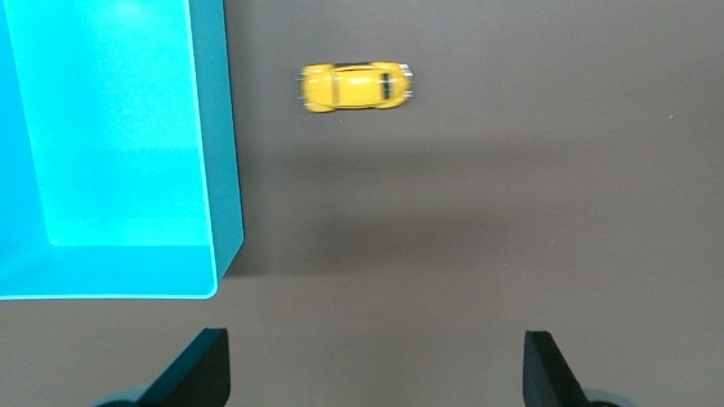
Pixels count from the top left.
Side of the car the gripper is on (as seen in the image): right
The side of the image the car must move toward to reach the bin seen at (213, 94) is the left.
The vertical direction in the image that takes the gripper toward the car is up.
